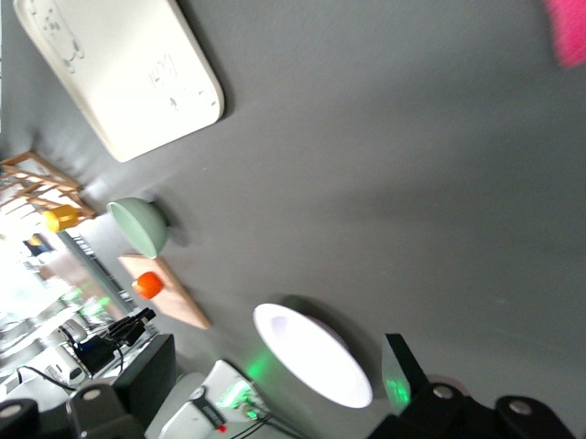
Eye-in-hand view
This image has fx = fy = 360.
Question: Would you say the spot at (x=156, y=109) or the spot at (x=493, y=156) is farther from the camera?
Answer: Probably the spot at (x=156, y=109).

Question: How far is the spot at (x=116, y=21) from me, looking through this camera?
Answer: 40.9 centimetres from the camera.

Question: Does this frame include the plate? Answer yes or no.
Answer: Yes.

